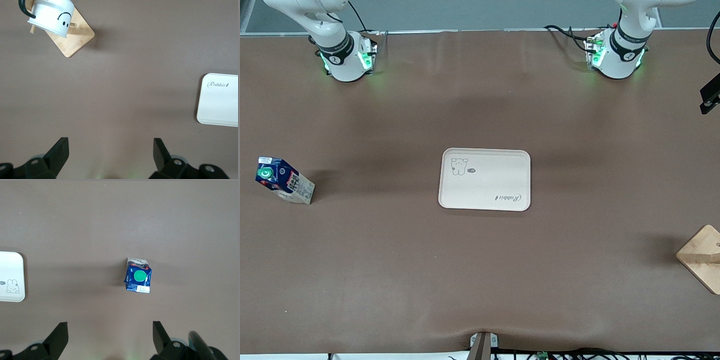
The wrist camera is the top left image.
The picture puts the cup seen at [52, 17] at a depth of 334mm.
The spot at [179, 11] lies at roughly 579mm from the camera.
From where the picture was taken, the spot at [114, 158] is about 678mm away.
The real-world distance between the spot at [82, 87] and the cup seen at [52, 17] is approximately 344mm.
Seen from the camera, the spot at [138, 130] lies at a depth of 652mm.
Relative to the camera, the spot at [82, 87] sits at a depth of 640mm.
The spot at [167, 59] has a depth from the camera of 606mm.
The range from the camera to the spot at [148, 160] is 670mm.
